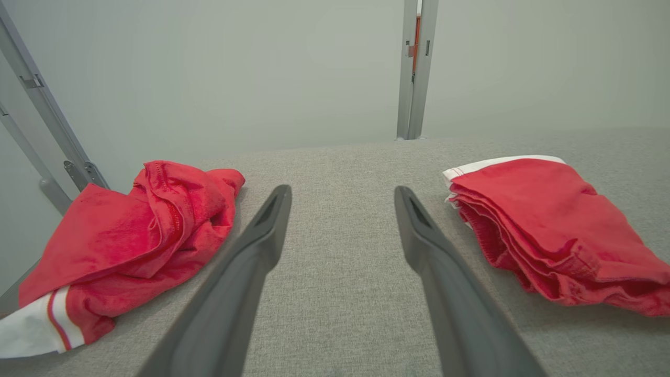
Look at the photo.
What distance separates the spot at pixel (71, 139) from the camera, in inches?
~29.0 inches

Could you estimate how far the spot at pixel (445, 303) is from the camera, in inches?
~2.5 inches

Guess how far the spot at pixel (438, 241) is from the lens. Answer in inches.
~3.1 inches

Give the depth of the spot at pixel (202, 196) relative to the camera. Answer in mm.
~248 millimetres

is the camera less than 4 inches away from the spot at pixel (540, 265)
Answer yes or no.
no

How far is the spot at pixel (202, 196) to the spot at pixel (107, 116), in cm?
~73.0 centimetres

